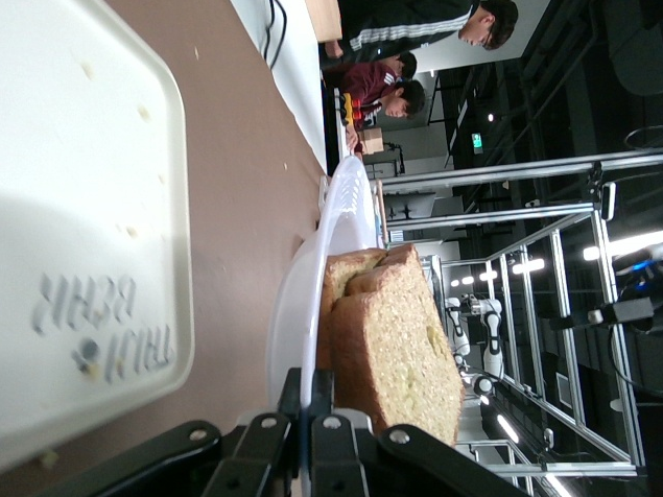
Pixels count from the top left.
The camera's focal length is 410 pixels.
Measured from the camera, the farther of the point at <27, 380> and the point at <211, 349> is the point at <211, 349>.
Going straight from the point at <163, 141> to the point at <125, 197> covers 8.0 cm.
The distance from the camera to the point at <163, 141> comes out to 34.8 cm.
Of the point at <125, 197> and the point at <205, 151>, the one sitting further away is the point at <205, 151>.
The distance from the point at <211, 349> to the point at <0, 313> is 23.0 cm.
